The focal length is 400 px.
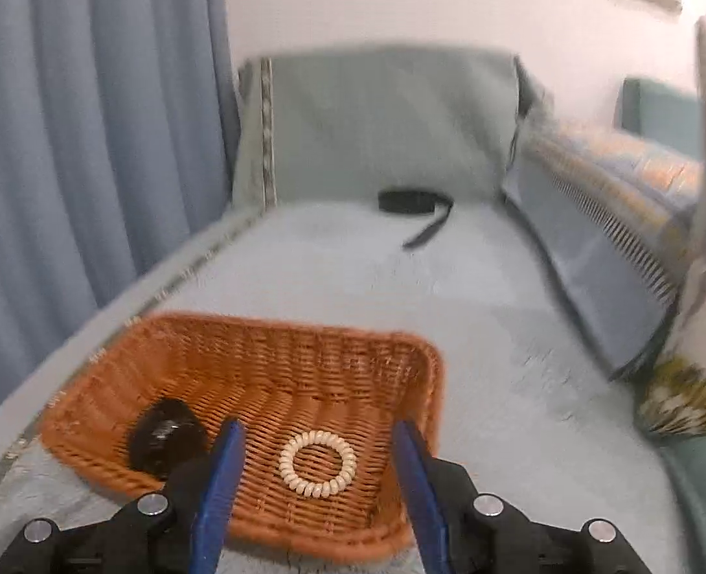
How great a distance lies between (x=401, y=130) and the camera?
3.255 feet

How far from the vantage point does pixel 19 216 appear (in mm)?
477

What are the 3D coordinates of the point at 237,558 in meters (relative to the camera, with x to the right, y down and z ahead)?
(-0.074, 0.177, 0.210)

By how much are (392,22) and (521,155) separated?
55.8cm

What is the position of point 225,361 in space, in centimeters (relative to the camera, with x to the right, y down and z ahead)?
(-12.0, 7.0, 35.9)

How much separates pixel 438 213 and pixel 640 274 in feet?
1.869

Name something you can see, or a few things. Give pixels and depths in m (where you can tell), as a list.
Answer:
- shallow orange woven wicker basket [259,366]: 0.351 m
- cream spiral coil ring [318,464]

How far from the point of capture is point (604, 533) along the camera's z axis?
6.1 centimetres

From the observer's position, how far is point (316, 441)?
0.290 metres

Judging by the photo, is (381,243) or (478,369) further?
(381,243)

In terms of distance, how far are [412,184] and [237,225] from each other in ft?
1.494

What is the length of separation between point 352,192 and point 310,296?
1.876 ft

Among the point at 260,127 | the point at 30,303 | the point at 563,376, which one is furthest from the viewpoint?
the point at 260,127

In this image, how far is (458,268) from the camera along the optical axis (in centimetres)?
61.5

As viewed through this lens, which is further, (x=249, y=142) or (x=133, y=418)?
(x=249, y=142)

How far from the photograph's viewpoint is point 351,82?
984 millimetres

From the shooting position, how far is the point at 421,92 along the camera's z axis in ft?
3.149

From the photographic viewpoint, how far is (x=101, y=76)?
0.605 m
